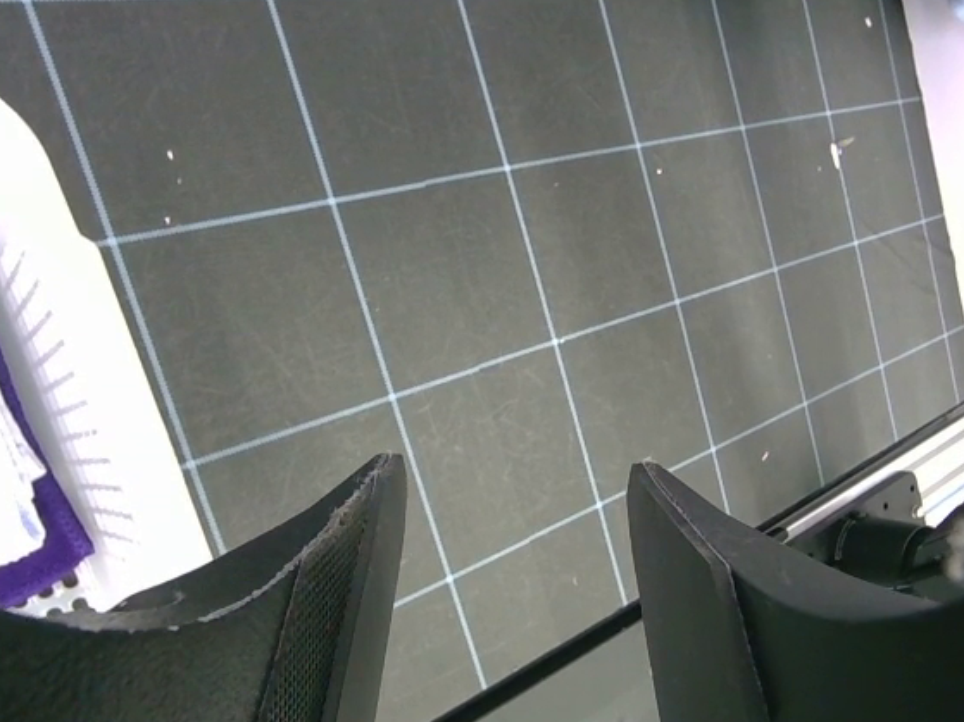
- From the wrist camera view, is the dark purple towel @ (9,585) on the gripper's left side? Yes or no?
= yes
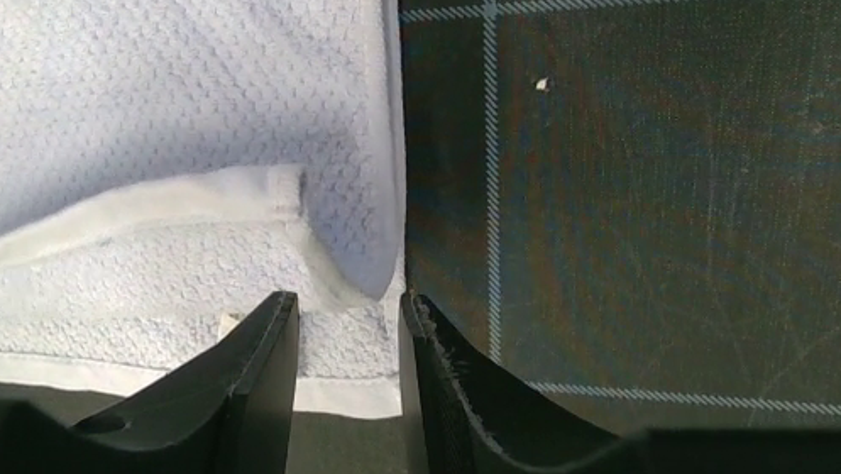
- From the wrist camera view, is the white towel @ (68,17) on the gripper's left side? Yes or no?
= yes
